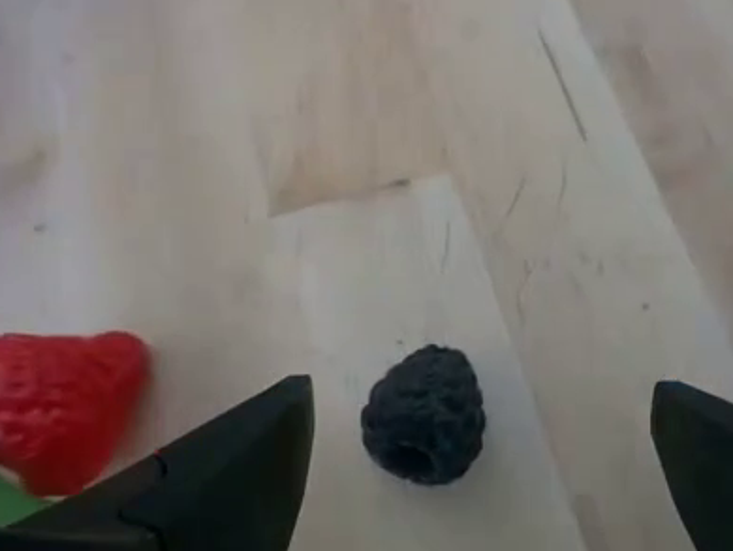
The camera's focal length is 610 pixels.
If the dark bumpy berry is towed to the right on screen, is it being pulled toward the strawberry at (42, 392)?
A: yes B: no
B
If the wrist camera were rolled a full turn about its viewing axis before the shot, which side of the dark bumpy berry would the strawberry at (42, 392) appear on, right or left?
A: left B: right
A
